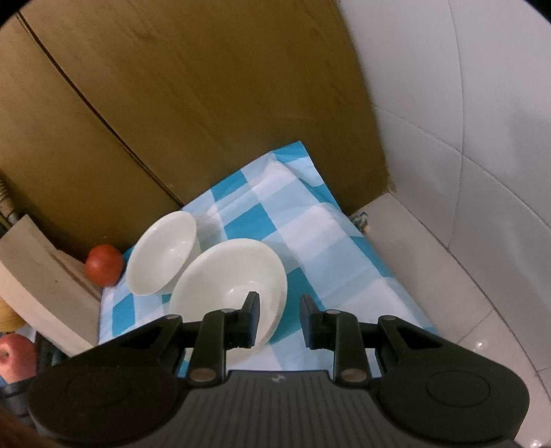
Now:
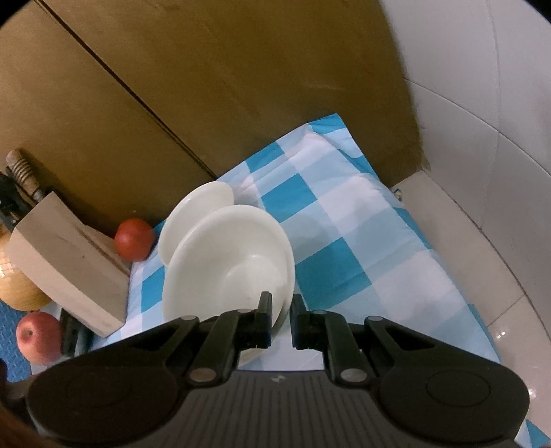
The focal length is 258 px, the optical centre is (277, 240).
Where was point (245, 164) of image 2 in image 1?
[209, 193]
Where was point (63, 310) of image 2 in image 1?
[37, 333]
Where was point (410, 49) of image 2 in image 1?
[376, 75]
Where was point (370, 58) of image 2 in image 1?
[336, 85]
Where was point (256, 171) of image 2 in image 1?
[220, 200]
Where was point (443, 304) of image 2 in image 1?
hidden
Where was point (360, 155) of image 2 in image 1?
[321, 184]
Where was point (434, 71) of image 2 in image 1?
[399, 96]
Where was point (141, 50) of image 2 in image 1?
[114, 77]
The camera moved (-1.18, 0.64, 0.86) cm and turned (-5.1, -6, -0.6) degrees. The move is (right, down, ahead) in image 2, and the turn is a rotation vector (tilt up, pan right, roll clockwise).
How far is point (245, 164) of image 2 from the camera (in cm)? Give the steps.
Match in image 1: (209, 193)
Lens distortion: small
With the camera's turn undone = (209, 193) rotated by (5.1, 6, 0.6) degrees = (237, 170)
Disparity in x = 237 - 245 = -8 px, too small to triangulate
Depth by eye: about 37.1 cm
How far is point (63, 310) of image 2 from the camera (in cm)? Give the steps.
Match in image 1: (37, 333)
Lens distortion: too large to triangulate
Depth by eye: about 29.7 cm
